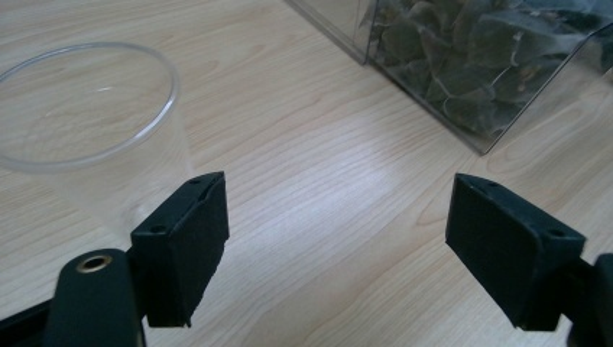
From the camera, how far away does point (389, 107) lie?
26.2cm

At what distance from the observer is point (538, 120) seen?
0.255m

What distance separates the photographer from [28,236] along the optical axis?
18.0 centimetres

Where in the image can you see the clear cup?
(87, 123)

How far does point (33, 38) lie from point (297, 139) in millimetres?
275

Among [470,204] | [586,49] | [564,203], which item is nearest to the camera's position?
[470,204]

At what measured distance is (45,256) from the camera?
174 millimetres

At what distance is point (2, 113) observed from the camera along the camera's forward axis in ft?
0.374

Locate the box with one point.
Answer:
[463,80]

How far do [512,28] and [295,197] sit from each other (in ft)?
0.529

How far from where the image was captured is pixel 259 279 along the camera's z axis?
0.568ft

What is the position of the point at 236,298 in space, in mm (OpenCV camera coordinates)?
(-37, 66, 167)

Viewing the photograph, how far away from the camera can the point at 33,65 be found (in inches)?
4.79

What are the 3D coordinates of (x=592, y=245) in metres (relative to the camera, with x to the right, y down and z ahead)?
(0.179, 0.045, 0.196)

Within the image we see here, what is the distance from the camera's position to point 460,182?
0.094 m

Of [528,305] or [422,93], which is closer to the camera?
[528,305]

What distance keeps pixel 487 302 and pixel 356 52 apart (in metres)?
0.227

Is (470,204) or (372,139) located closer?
(470,204)

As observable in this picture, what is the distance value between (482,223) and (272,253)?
0.405ft
